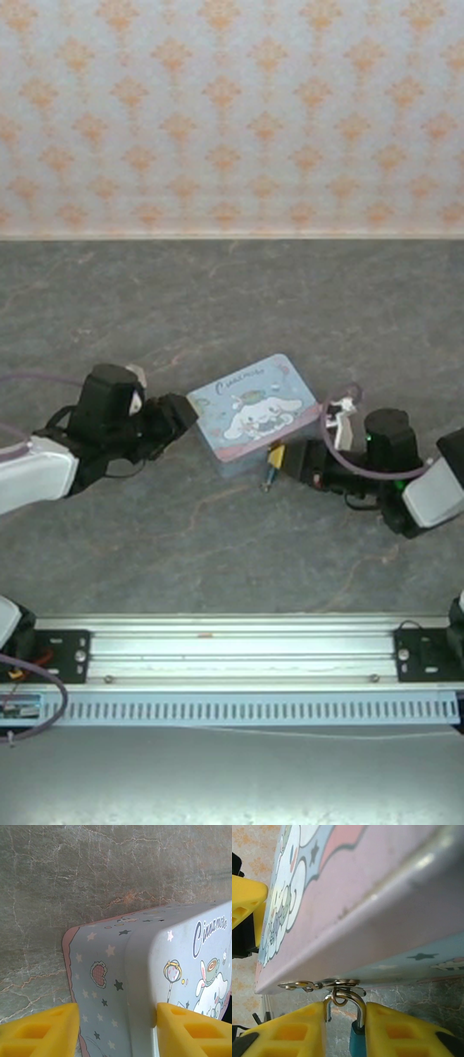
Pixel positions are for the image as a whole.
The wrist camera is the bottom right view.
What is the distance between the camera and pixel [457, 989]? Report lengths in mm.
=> Its depth is about 84 mm.
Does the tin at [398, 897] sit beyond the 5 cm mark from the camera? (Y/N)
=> N
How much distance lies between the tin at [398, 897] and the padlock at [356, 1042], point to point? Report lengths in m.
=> Best guess: 0.087 m.
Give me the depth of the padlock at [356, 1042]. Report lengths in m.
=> It's 0.091 m away.
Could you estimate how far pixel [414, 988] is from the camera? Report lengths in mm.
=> Maybe 105 mm.
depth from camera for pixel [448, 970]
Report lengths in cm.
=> The depth is 6.5 cm.
